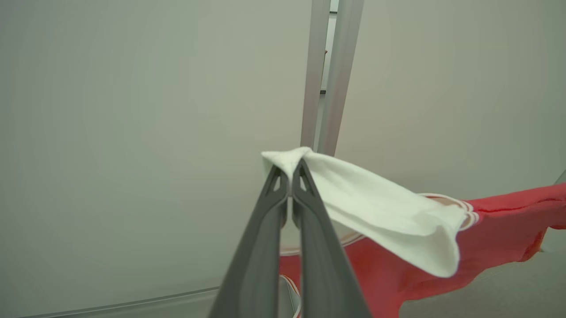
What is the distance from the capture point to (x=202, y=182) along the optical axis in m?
0.45

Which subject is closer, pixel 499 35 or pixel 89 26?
pixel 89 26

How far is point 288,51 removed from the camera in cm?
35.3

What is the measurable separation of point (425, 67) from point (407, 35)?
7.8cm

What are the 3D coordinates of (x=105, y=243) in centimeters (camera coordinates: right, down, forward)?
(-40.9, 21.3, 48.7)

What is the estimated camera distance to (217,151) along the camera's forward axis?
1.382 feet

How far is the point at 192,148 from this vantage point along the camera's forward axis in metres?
0.41

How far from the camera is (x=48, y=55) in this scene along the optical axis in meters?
0.29

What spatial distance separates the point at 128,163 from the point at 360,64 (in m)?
0.46

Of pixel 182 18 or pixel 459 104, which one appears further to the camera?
pixel 459 104

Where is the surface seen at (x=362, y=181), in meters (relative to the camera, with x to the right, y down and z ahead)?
(0.048, 0.017, 0.128)

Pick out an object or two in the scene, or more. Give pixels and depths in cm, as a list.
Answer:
- pale wall [133,133]: 37.4 cm
- metal post [333,75]: 38.5 cm

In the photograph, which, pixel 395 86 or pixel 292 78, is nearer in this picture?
pixel 292 78

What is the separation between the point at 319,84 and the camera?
390 millimetres

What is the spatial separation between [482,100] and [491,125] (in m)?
0.09

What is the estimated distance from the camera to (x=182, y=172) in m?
0.43

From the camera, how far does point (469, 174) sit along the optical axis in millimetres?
583

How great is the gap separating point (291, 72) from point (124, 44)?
0.836 feet
